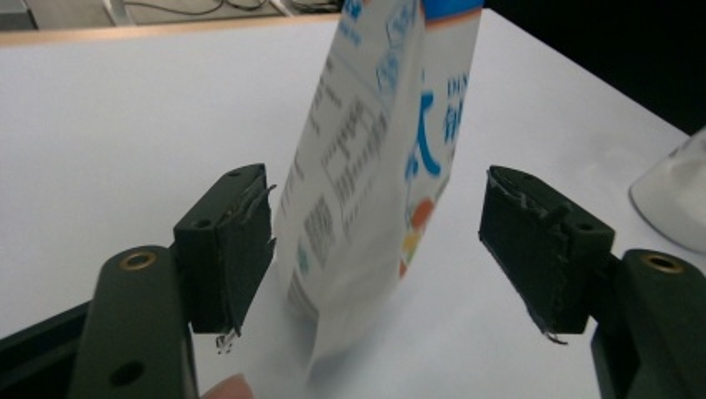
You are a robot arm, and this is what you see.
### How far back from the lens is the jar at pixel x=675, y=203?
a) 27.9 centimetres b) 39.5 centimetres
a)

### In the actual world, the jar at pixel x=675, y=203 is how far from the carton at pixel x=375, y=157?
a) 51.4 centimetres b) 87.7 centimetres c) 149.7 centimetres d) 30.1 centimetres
d)

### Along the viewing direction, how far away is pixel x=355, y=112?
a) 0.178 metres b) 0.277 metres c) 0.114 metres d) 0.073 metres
c)

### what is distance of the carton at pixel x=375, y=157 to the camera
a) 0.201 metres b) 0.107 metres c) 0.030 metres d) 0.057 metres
b)

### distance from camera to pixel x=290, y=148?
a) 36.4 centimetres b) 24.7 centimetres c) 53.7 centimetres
b)

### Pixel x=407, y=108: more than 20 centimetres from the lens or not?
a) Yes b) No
b)

